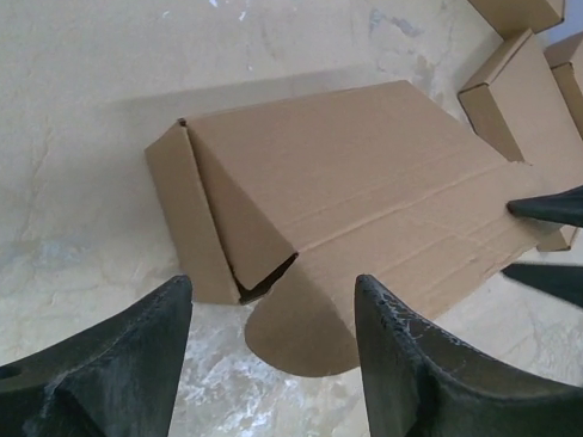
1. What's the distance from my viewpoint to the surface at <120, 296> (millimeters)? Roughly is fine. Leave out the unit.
246
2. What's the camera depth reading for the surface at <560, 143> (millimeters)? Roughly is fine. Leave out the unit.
493
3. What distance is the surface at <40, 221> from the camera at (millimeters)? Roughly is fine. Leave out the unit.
228
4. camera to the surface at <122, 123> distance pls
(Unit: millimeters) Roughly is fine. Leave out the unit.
257
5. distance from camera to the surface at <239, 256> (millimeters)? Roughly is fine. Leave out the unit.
219
